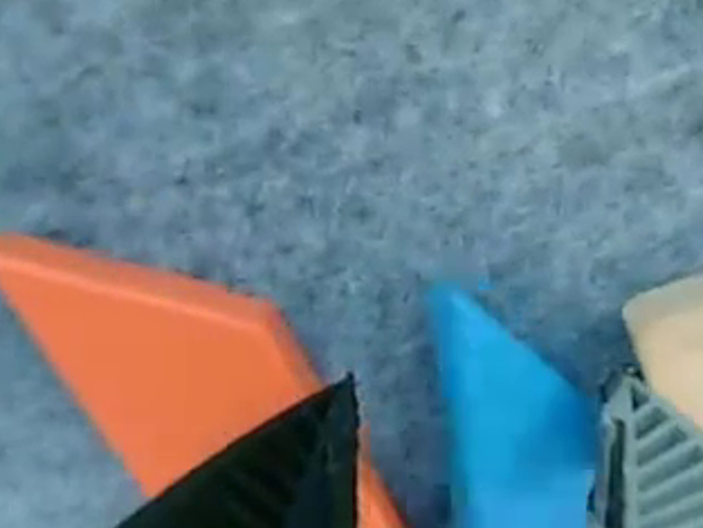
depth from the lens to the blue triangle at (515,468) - 12.3 cm
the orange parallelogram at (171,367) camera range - 12.2 cm
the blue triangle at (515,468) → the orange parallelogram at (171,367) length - 4.3 cm
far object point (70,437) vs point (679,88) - point (70,437)
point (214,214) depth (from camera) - 12.5 cm
